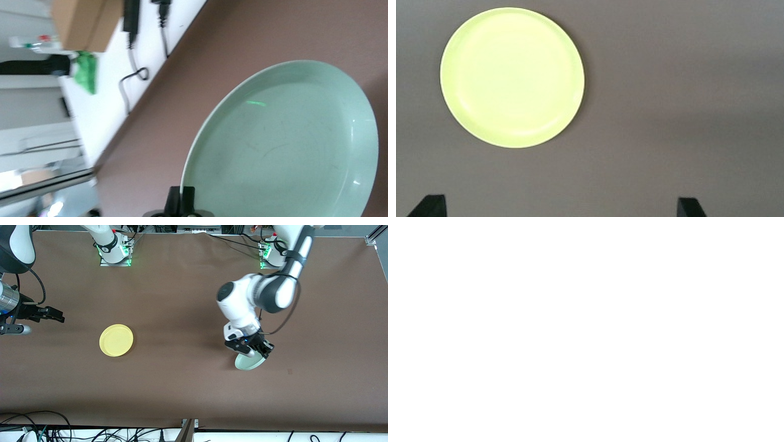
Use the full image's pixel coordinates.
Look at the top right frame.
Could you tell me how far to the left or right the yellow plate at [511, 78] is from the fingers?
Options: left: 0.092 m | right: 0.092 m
left: 0.092 m
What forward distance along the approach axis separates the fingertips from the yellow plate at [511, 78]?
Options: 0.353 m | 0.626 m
0.353 m
